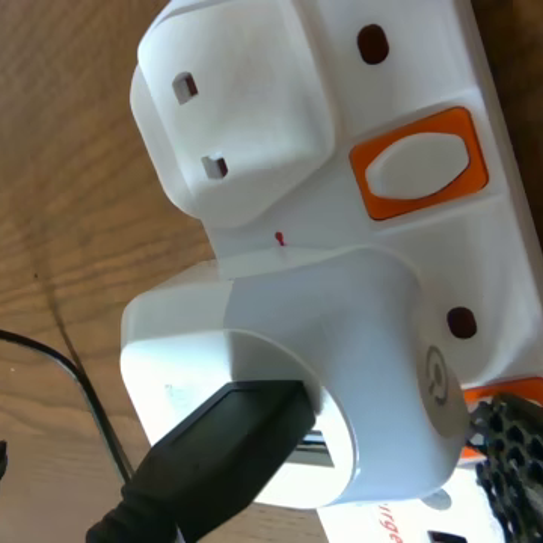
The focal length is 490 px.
fingertips—the black plug distance?
A) 2.3 centimetres B) 1.5 centimetres C) 5.5 centimetres D) 3.6 centimetres
Answer: D) 3.6 centimetres
